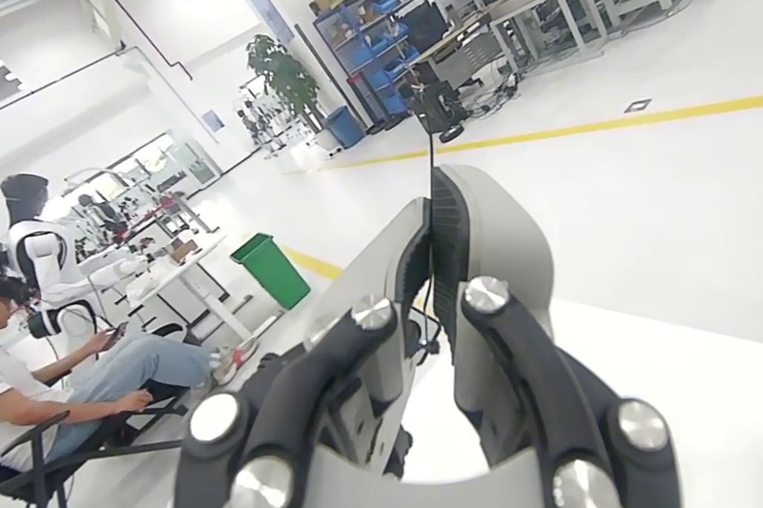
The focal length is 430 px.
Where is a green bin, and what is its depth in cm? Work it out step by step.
Location: (257, 255)
Edge pixels: (245, 242), (301, 298)
Span in pixels = sqrt((301 - 245)^2 + (298 - 242)^2) = 79 px
Physical span ≈ 49.3 cm
Depth = focal length * physical span / span in pixels = 430 * 49.3 / 79 = 268.3 cm
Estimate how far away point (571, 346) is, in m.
0.509
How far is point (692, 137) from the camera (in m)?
1.912
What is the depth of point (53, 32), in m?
5.548
